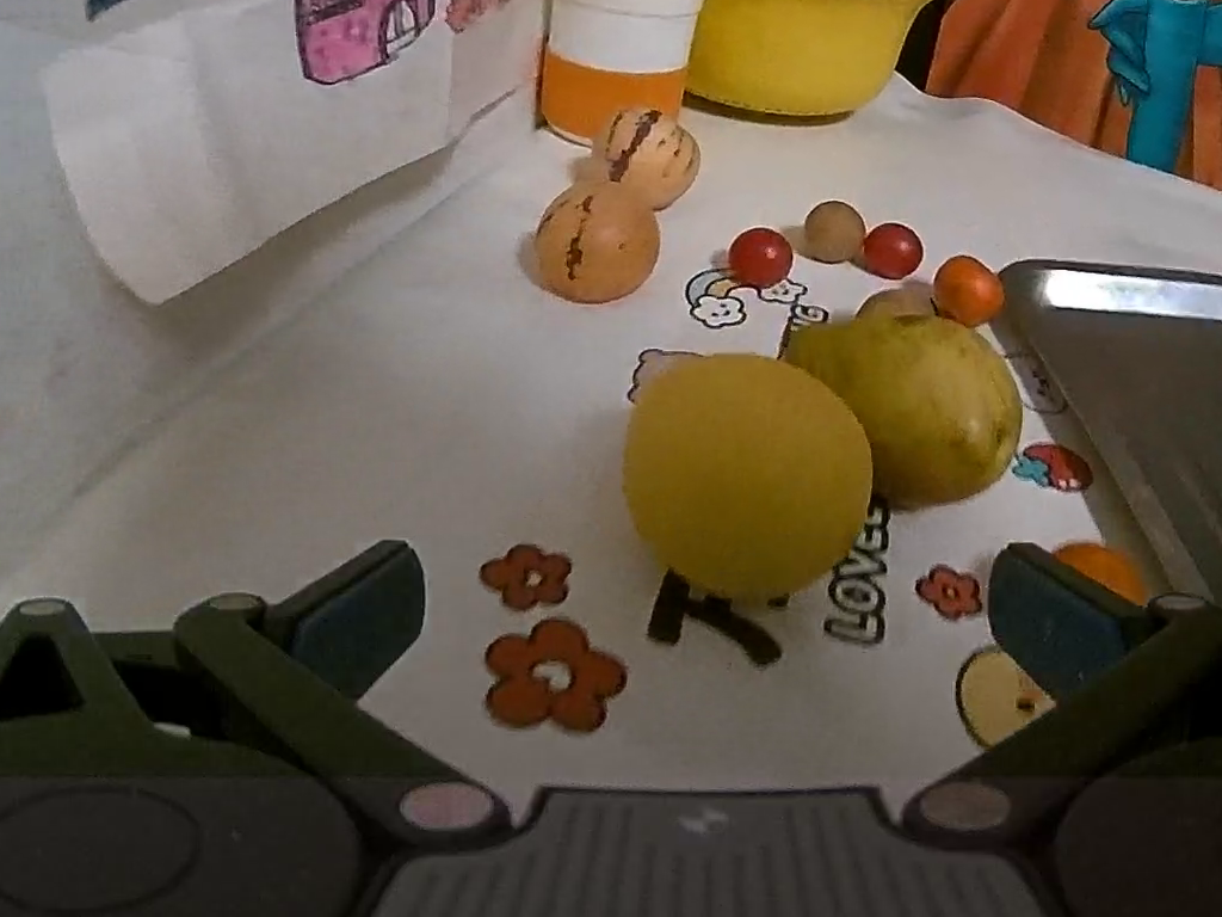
sensor-to-round yellow lemon-like fruit at (747, 463) distance ... 18.9 centimetres.
the round yellow lemon-like fruit at (747, 463)_width ... 5.6 centimetres.
the small orange fruit at (967, 290)/the yellow plastic bowl at (781, 43) closer to camera ... The small orange fruit.
the yellow-green pear-shaped fruit at (933, 399) range from camera ... 22.3 centimetres.
